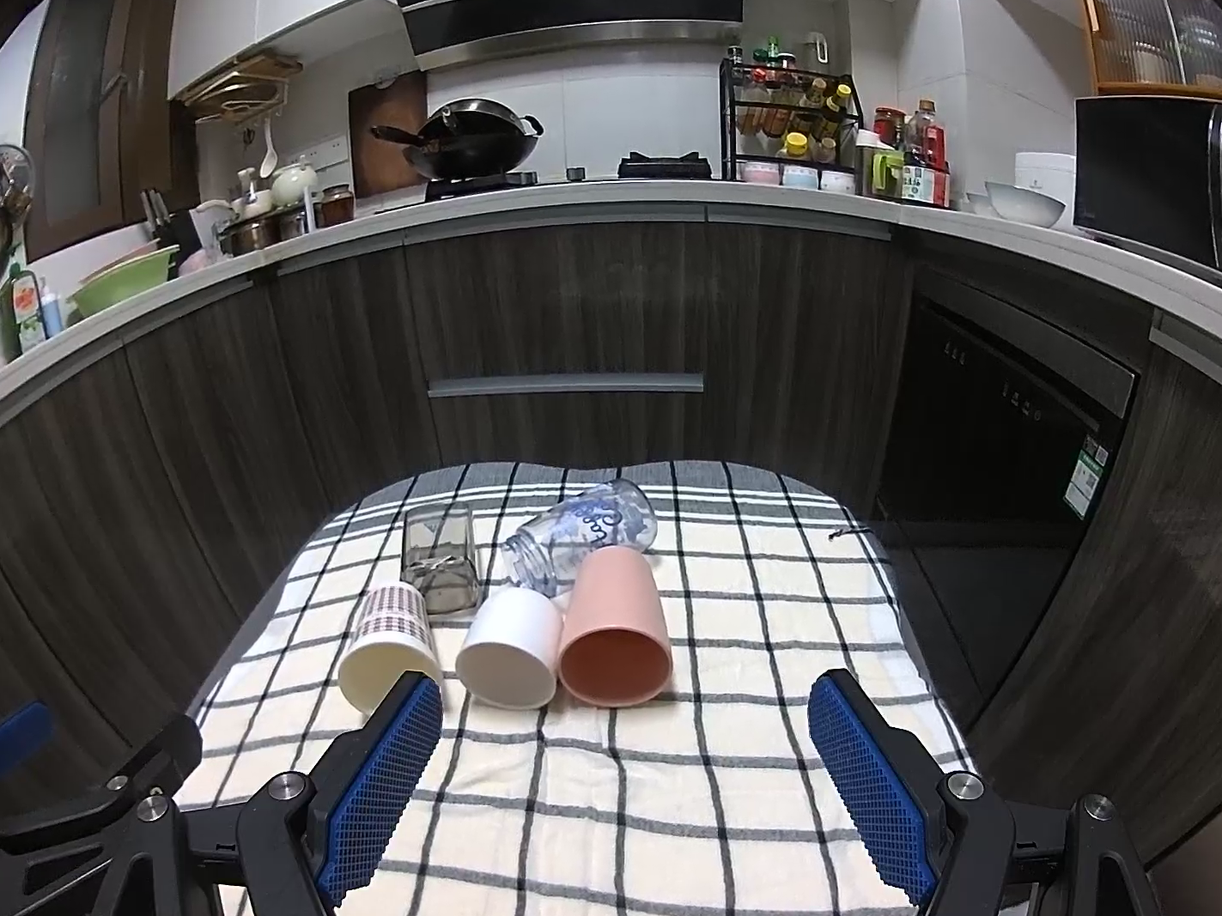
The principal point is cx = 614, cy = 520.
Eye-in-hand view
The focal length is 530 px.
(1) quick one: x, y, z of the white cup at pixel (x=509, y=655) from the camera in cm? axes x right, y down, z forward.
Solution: (-7.2, 7.4, 31.9)
